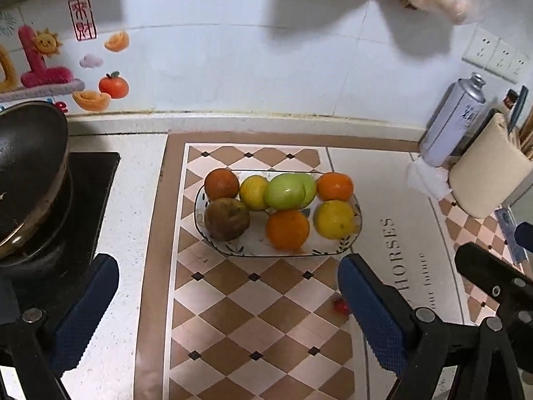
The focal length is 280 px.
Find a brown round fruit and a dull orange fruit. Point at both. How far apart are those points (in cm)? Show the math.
Brown round fruit: pixel (220, 183), depth ≈ 42.6 cm
Dull orange fruit: pixel (287, 228), depth ≈ 38.9 cm
Offset in the image plane ≈ 11.5 cm
Depth offset = 42.6 − 38.9 = 3.7 cm
Straight-line distance = √(offset in the image plane² + depth offset²) = √(11.5² + 3.7²) = 12.1 cm
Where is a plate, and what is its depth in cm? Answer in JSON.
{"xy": [253, 243], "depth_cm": 42.3}
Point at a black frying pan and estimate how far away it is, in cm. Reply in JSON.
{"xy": [1, 183], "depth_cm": 40.4}
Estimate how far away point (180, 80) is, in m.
0.492
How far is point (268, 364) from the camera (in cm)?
31.7
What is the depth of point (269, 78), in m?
0.489
